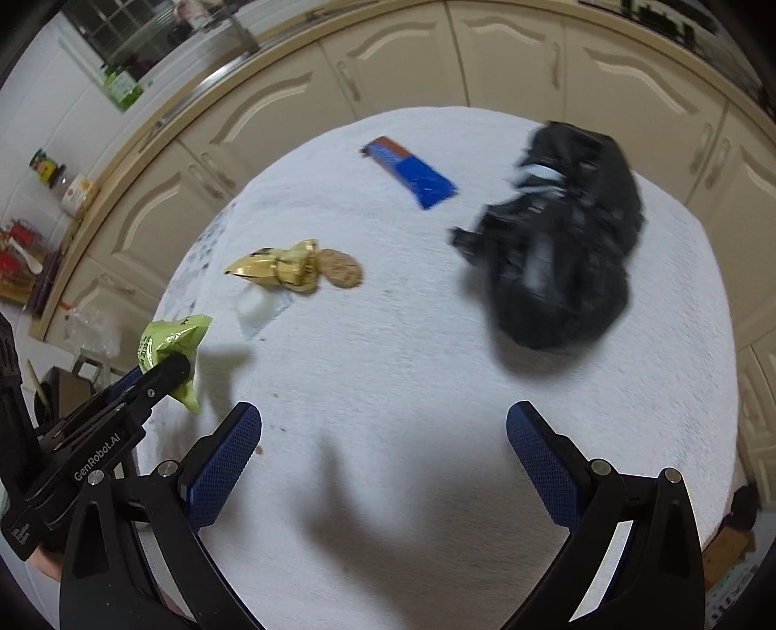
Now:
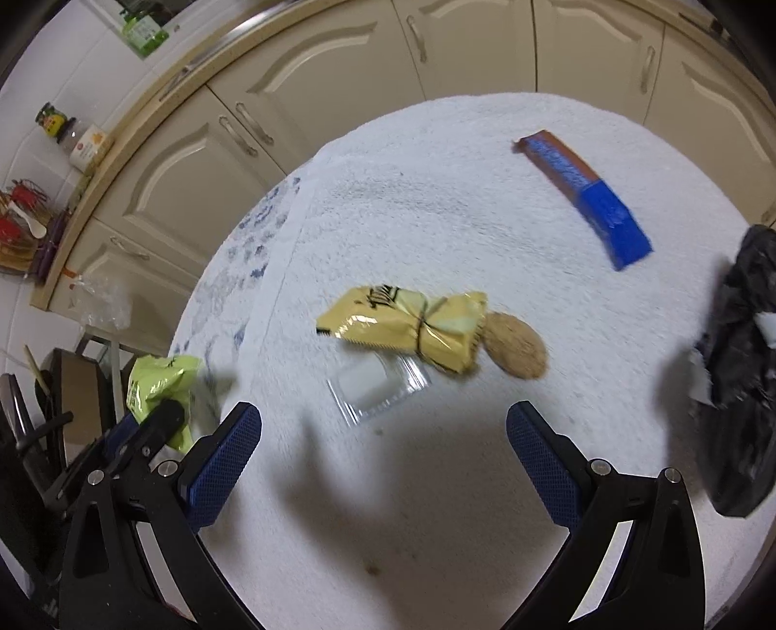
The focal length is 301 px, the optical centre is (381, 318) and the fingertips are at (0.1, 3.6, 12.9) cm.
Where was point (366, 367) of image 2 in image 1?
[252, 294]
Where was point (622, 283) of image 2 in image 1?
[427, 216]
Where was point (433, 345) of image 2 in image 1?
[283, 271]
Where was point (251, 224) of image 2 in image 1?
[205, 237]
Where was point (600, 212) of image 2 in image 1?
[409, 176]
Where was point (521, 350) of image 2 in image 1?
[340, 268]
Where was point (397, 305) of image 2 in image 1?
[266, 253]
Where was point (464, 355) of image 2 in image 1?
[300, 274]
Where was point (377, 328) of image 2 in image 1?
[253, 266]
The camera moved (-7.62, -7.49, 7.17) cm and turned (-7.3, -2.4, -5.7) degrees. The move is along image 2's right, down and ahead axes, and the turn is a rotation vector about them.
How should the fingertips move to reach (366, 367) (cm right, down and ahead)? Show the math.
Match in image 1: (252, 294)
Lens distortion: small
With the camera's turn undone = (252, 294) rotated by (7.3, 2.4, 5.7) degrees = (269, 243)
Shift in y = 243 − 367 = -124 px
Pixels from centre = 243 − 318 = -75 px
Depth = (focal length × move down − pixels from centre × move ahead) / shift = (301 × (-7.49) − (-75) × 7.17) / (-124) = (-2254.49 − (-537.75)) / (-124) = -1716.74 / (-124) = 13.8 cm
Right of the camera = (x − centre x) × depth / focal length = (366 − 381) × 13.8 / 301 = -0.7 cm
Down from the camera = (y − centre y) × depth / focal length = (367 − 318) × 13.8 / 301 = 2.2 cm
Offset = (right, down, depth) − fingertips = (-0.7, 2.2, 13.8) − (0.1, 3.6, 12.9) = (-0.8, -1.4, 0.9) cm
Between the fingers? maybe
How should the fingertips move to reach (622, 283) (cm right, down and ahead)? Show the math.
Match in image 1: (427, 216)
Lens distortion: too large to triangulate
Depth by eye ≈ 11.8 cm
Right of the camera ≈ 12.5 cm
Down from the camera ≈ -1.8 cm
Offset = (right, down, depth) − fingertips = (12.5, -1.8, 11.8) − (0.1, 3.6, 12.9) = (12.4, -5.4, -1.1) cm
Between the fingers? no
